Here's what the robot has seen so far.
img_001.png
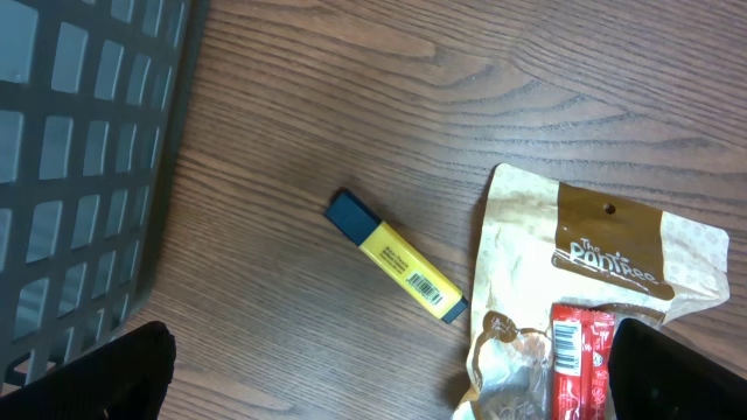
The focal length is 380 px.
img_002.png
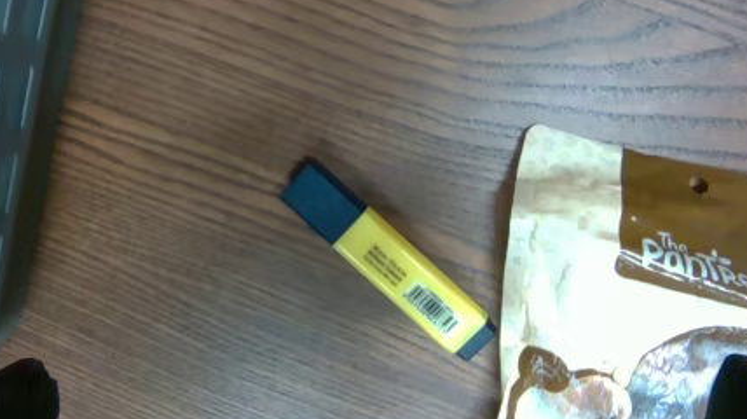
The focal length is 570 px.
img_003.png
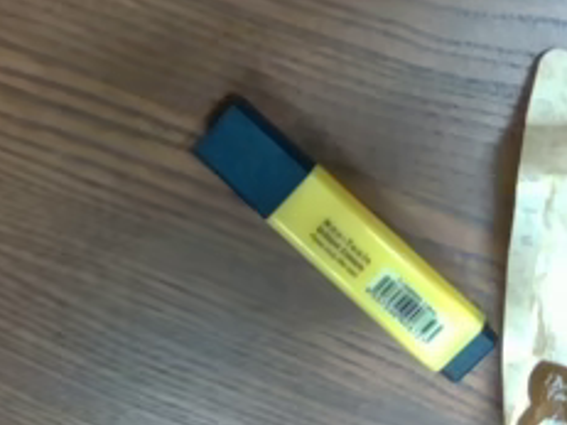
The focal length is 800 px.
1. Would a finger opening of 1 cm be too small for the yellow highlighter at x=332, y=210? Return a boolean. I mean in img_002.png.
true
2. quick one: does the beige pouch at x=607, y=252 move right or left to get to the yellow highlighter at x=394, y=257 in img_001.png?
left
